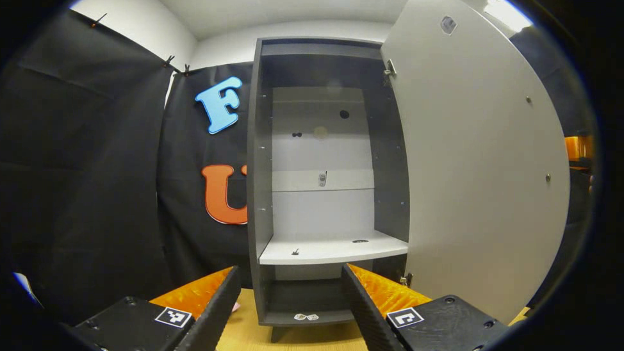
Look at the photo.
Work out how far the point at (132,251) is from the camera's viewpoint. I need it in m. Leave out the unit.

0.546

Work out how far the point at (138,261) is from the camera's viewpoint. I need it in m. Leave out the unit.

0.561

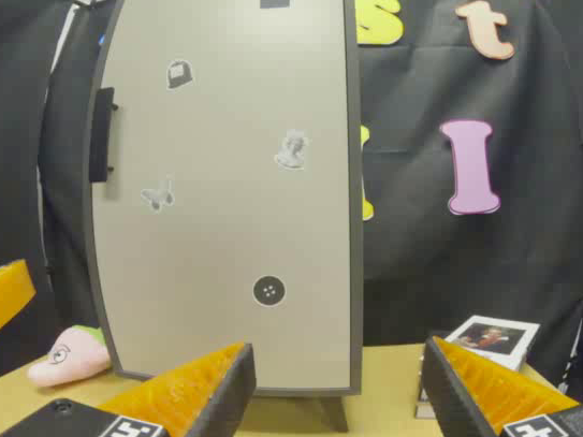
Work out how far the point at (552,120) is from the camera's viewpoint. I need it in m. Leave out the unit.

0.778

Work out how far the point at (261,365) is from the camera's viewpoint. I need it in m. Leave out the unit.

0.452

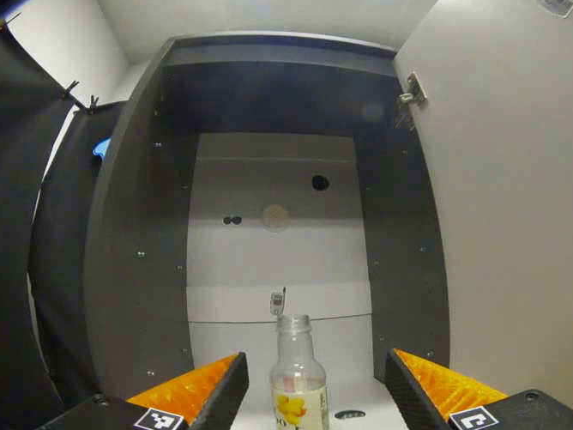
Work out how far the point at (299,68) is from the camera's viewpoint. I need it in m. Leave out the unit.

0.324

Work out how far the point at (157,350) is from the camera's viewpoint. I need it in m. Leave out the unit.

0.258

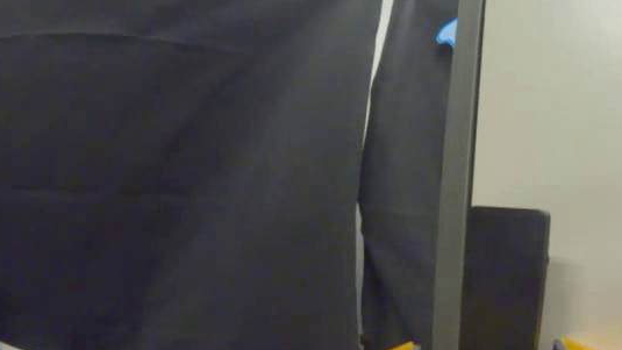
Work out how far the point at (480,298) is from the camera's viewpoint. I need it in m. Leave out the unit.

0.110

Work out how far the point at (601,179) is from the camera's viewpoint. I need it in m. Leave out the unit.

0.102

